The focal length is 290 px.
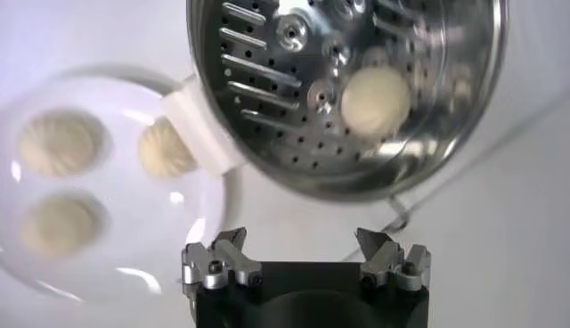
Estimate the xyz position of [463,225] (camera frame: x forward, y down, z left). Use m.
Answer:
(0.597, 0.125, -0.361)

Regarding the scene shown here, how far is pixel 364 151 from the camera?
1.127ft

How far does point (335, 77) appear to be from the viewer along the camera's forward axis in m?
0.32

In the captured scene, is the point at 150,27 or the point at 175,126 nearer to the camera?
the point at 175,126

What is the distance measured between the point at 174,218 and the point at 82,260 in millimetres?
140

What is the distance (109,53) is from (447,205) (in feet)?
2.06

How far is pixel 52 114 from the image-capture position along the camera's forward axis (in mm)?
369

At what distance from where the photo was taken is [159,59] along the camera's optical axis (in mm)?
405

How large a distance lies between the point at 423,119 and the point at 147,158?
368mm

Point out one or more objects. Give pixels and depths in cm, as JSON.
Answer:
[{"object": "bun", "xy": [376, 101], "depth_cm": 29.4}, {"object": "pot", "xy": [268, 135], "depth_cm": 31.4}]

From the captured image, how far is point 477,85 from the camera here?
28.9cm

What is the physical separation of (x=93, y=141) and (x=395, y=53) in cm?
40.5

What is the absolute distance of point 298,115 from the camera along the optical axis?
31.9cm

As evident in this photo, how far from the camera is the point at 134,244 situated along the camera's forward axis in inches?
17.14

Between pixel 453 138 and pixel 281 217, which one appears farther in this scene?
pixel 281 217

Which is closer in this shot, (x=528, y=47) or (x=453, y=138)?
(x=453, y=138)

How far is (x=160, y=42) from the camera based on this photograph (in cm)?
40.2

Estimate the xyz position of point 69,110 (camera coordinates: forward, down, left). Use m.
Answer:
(0.373, -0.071, 0.283)
